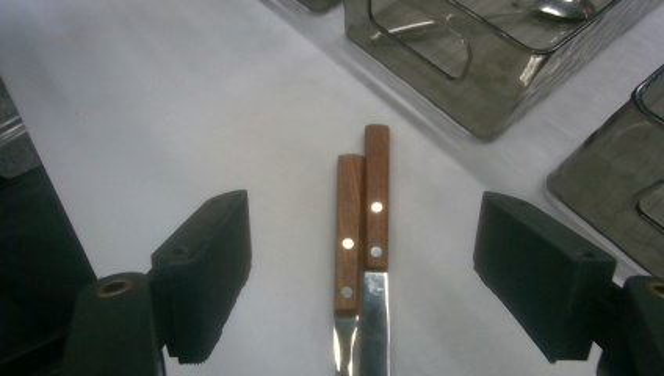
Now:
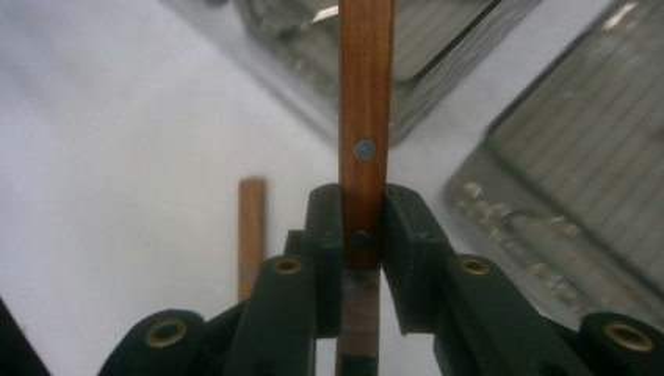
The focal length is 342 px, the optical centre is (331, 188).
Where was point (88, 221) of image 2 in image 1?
[179, 181]
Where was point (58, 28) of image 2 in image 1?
[172, 19]
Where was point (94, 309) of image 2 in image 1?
hidden
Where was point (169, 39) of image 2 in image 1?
[272, 35]
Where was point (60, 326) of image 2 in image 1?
hidden
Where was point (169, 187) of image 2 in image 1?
[264, 157]
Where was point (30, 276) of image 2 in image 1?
[115, 227]
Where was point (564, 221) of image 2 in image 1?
out of view
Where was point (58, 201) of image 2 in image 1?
[152, 160]
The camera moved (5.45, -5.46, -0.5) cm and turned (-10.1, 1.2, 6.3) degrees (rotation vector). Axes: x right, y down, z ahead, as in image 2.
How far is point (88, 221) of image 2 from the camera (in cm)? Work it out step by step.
Same point in image 1: (179, 181)
Lens distortion: small
With the camera's turn undone = (179, 181) rotated by (10.1, -1.2, -6.3) degrees = (165, 137)
Disparity in y = 137 − 221 = -84 px
Pixels from centre = 137 − 188 = -51 px
Depth = (focal length × move down − pixels from centre × move ahead) / disparity = (342 × (-5.46) − (-51) × (-0.5)) / (-84) = (-1867.32 − 25.5) / (-84) = -1892.82 / (-84) = 22.5 cm
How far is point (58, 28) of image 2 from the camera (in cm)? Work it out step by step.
Same point in image 1: (172, 19)
Lens distortion: small
With the camera's turn undone = (172, 19) rotated by (10.1, -1.2, -6.3) degrees = (122, -44)
Disparity in y = -44 − 28 = -72 px
Pixels from centre = -44 − 188 = -232 px
Depth = (focal length × move down − pixels from centre × move ahead) / disparity = (342 × (-5.46) − (-232) × (-0.5)) / (-72) = (-1867.32 − 116) / (-72) = -1983.32 / (-72) = 27.5 cm
